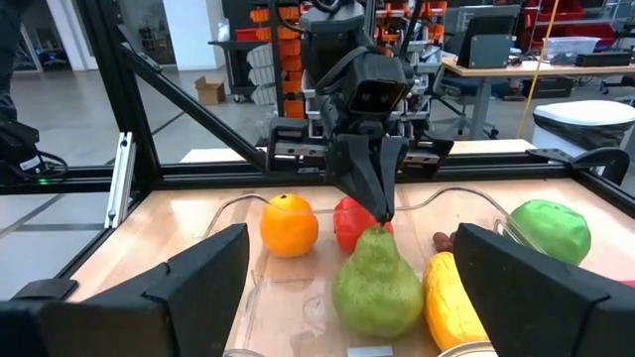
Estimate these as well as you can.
(1) Tell me whether the green pear near (377, 283) is closer to the camera than the surface at (237, 14). Answer in JSON.
Solution: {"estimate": true}
(2) Who's farther from the camera here, the surface at (586, 18) or the surface at (104, 134)? Answer in JSON.
Solution: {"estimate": "surface at (586, 18)"}
(3) Estimate depth: the surface at (527, 329). Give it in m. Answer in JSON.
Solution: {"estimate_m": 0.07}
(4) please estimate depth for the surface at (419, 217)
Give it in m. Answer in JSON.
Solution: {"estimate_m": 0.45}
(5) What's the depth to the surface at (226, 115)? Give it in m. Answer in JSON.
Solution: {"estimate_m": 3.34}
